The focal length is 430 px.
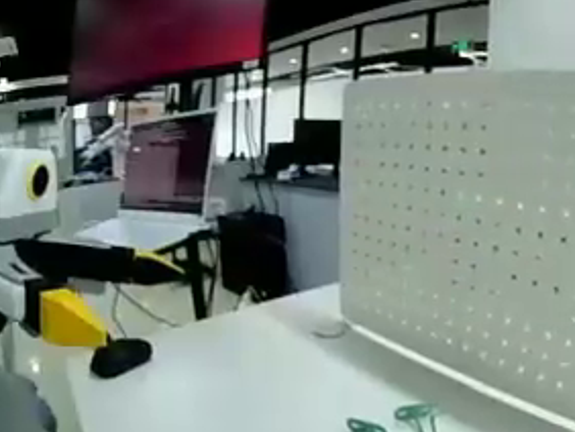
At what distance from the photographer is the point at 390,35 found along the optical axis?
4336 mm

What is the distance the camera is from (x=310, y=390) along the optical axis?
0.490 meters

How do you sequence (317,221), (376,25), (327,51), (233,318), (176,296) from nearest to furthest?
(233,318) < (317,221) < (176,296) < (376,25) < (327,51)

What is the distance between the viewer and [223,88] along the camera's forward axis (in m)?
6.433

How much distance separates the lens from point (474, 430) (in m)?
0.374

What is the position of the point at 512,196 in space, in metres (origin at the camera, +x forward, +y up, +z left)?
(0.395, 0.024, -0.225)

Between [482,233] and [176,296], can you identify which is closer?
[482,233]

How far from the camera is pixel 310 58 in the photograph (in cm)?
547.2

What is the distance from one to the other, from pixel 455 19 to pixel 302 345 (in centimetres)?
391.5

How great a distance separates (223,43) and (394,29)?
4.078 metres

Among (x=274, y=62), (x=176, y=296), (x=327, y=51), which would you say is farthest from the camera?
(x=274, y=62)

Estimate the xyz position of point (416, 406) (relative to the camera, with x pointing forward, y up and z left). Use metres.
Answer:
(0.408, -0.201, -0.129)

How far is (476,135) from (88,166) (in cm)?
495.9

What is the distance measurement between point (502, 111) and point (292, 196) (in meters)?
2.320

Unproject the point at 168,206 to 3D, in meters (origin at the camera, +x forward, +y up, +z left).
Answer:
(0.961, 0.026, 0.275)

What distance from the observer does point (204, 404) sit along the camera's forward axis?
1.545 feet

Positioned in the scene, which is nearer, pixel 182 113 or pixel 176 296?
pixel 182 113

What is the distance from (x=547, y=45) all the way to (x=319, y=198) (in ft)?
5.659

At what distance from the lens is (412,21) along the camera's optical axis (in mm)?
4046

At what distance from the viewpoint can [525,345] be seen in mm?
392

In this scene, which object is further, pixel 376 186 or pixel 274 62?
pixel 274 62

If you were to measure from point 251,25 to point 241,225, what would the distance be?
7.045 feet

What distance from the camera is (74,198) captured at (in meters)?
3.603
